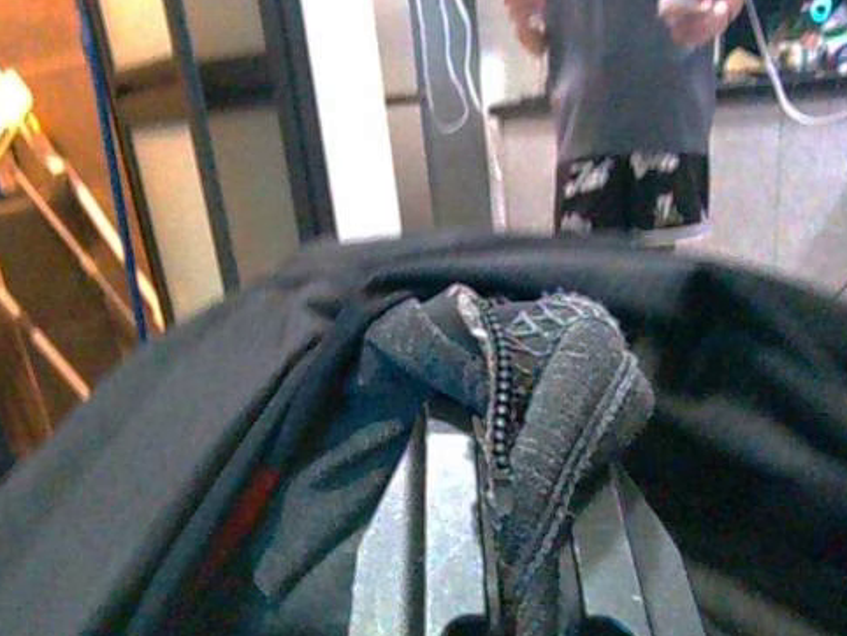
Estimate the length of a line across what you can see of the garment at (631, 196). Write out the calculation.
True size: about 26.7 cm
Opposite edges: (556, 196), (709, 196)
Size in pixels = 709 - 556 = 153 px
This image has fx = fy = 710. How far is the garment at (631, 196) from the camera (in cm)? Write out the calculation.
Distance from the camera = focal length * true size / size in pixels = 710 * 26.7 / 153 = 123.9 cm
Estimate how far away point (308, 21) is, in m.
1.053
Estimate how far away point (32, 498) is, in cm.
12.0
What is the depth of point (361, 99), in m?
1.181
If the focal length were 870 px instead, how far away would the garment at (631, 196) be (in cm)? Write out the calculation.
Distance from the camera = focal length * true size / size in pixels = 870 * 26.7 / 153 = 151.8 cm
